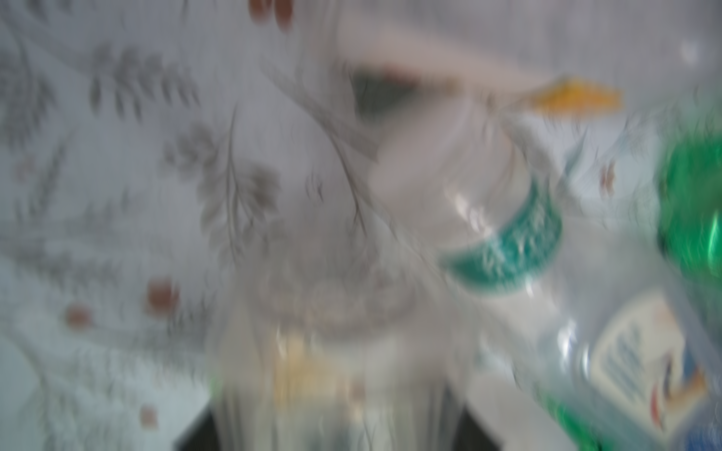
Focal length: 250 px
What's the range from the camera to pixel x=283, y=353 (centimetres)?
about 8 centimetres
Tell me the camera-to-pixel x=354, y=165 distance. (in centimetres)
about 10 centimetres
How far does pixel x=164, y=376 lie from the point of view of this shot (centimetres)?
about 10 centimetres
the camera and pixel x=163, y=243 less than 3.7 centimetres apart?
no
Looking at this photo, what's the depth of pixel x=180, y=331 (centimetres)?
about 10 centimetres
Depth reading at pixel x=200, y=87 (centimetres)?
about 8 centimetres
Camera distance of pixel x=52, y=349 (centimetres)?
about 9 centimetres
